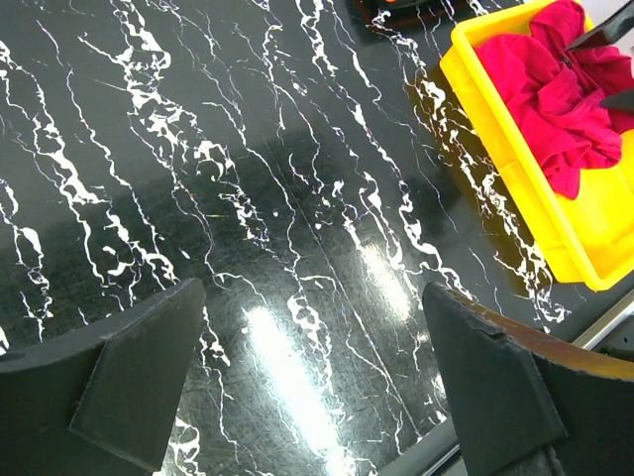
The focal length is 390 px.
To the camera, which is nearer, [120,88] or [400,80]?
[120,88]

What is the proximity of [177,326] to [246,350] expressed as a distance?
0.27m

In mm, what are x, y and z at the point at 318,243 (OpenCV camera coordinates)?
(0, 2, 426)

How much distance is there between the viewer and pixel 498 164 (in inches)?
20.35

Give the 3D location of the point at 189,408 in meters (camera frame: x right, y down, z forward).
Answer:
(-0.119, 0.154, 0.354)

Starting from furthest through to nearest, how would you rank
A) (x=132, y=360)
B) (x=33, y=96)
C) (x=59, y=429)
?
(x=33, y=96), (x=132, y=360), (x=59, y=429)

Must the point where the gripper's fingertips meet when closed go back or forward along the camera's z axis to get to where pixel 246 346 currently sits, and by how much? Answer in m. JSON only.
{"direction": "forward", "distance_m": 0.231}

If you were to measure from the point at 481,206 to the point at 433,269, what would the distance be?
0.384 ft

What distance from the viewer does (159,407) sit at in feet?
0.36

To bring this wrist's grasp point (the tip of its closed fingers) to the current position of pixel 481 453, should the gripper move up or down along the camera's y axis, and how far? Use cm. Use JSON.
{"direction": "down", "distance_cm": 3.6}

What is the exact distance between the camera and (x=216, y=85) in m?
0.43

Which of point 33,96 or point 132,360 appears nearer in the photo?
point 132,360

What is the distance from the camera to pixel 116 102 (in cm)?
39.3

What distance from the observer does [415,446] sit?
41.1 centimetres

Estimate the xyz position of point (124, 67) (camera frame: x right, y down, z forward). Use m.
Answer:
(-0.204, -0.183, 0.403)

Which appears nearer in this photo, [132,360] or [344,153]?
[132,360]

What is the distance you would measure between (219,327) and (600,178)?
594 mm

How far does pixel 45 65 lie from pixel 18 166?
10.8 cm

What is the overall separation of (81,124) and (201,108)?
0.387 feet

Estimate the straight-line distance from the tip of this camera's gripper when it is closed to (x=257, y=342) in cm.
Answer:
25.6

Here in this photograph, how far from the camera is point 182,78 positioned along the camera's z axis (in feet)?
1.38

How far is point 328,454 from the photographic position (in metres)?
0.38

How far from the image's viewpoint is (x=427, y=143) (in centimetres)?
49.9

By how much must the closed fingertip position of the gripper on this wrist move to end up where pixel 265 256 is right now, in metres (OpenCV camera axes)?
(-0.053, -0.004, 0.256)

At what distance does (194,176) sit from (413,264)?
0.867ft

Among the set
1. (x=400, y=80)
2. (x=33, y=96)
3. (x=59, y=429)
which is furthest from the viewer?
(x=400, y=80)

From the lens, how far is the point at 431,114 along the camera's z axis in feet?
1.68
